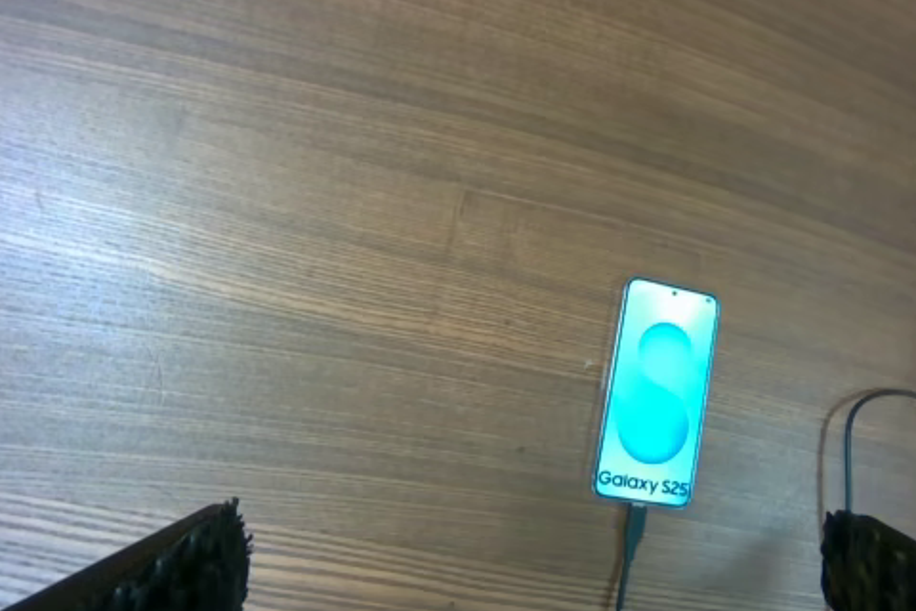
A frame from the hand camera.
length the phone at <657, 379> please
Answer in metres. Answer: 0.14 metres or so.
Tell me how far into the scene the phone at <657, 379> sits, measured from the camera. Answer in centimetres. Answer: I'd say 42 centimetres.
